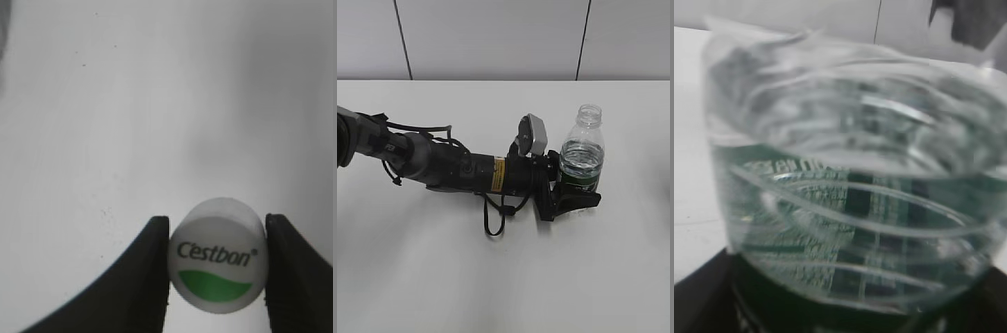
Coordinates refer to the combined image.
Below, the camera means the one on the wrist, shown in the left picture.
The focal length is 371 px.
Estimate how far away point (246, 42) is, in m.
0.195
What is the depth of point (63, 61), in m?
0.201
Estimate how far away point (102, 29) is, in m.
0.197
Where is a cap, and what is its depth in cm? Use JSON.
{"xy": [217, 265], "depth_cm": 11.1}
